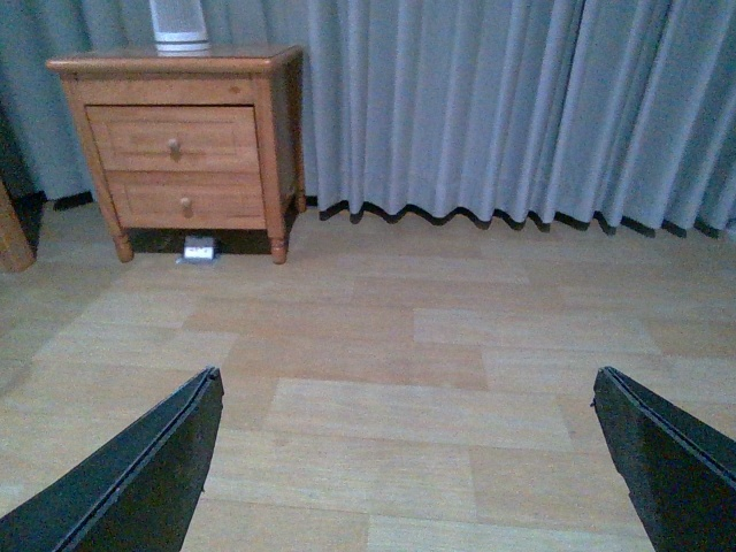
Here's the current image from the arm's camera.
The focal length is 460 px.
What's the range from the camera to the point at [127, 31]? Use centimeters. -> About 117.5 cm from the camera.
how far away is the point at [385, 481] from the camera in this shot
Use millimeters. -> Roughly 687 mm.
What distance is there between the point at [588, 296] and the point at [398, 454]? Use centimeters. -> It's about 68.6 cm.
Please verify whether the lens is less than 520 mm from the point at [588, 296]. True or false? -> False.
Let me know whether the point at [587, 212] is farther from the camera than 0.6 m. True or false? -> True.
